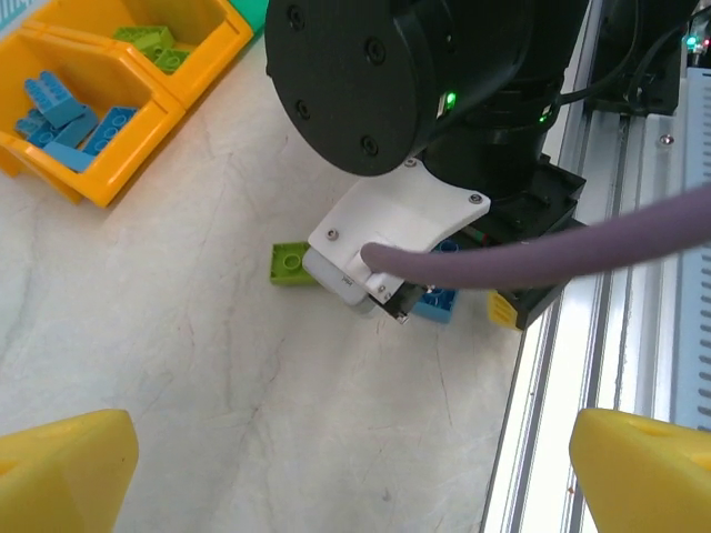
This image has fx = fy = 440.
Prompt: Give the horizontal offset in the image from the fingertips to the blue brick at pixel (74, 160). Report lengths in cm. Answer in a sentence.
Response: In the left-right direction, the blue brick at pixel (74, 160) is displaced from the claw by 23.9 cm to the left.

Prompt: quick check: the lime green brick at pixel (287, 255) left or right of the tool tip
Answer in a sentence.
Response: For alignment with the lime green brick at pixel (287, 255), the direction of travel is left.

